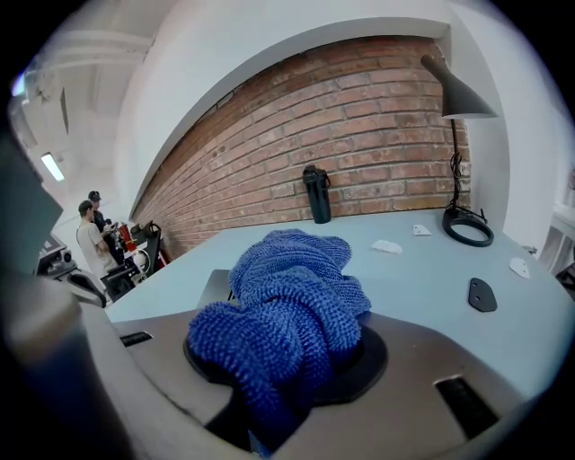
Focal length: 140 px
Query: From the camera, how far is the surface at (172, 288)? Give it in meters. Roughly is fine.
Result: ~0.32 meters.
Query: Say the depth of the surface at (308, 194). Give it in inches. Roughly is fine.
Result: ~19 inches.
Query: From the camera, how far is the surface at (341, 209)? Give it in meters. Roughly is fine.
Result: ~0.52 meters.
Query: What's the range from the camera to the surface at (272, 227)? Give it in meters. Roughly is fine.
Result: ~0.61 meters.
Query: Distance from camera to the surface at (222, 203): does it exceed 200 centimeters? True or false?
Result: False.
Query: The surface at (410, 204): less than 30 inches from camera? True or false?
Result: True.
